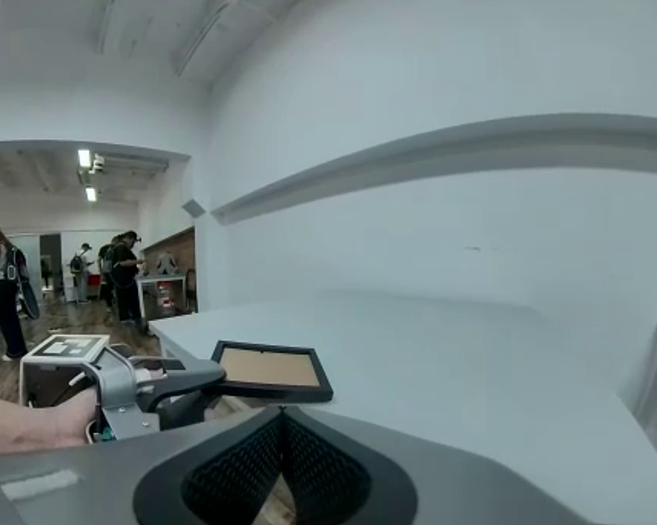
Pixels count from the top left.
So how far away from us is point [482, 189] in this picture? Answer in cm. 91.2 centimetres
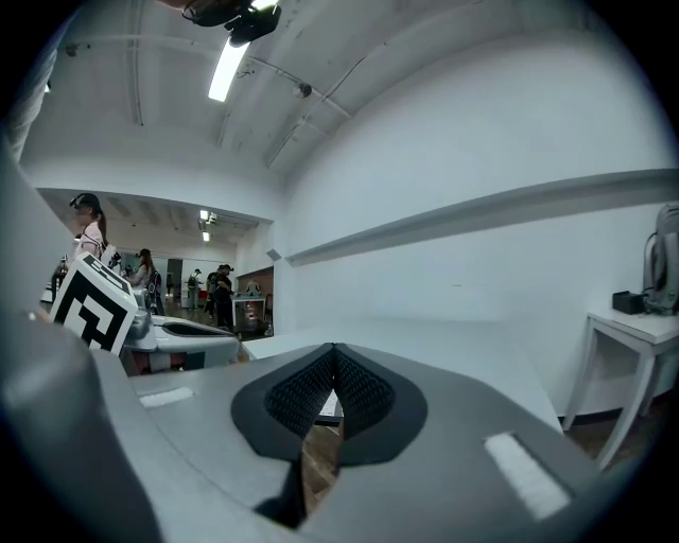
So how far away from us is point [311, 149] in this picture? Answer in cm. 198.2 centimetres
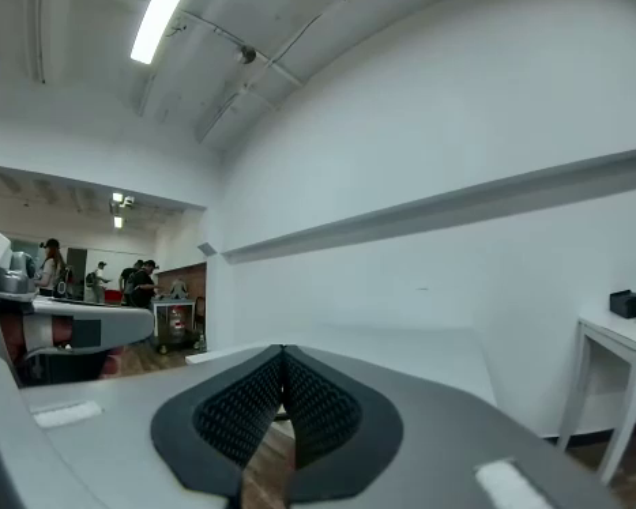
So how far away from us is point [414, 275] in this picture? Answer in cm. 116.1 centimetres
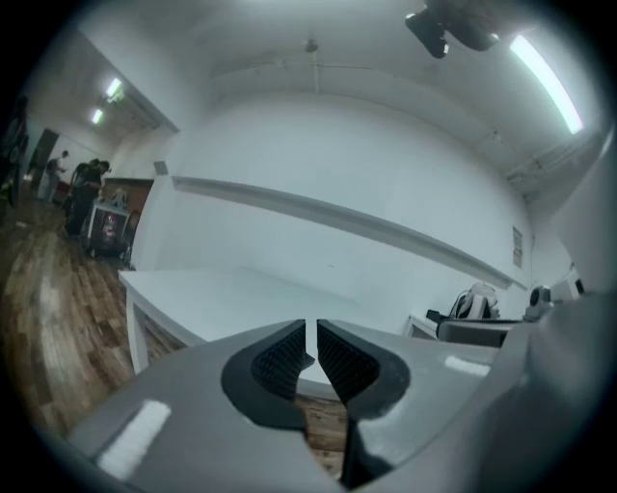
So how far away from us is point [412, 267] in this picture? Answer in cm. 114.8 centimetres
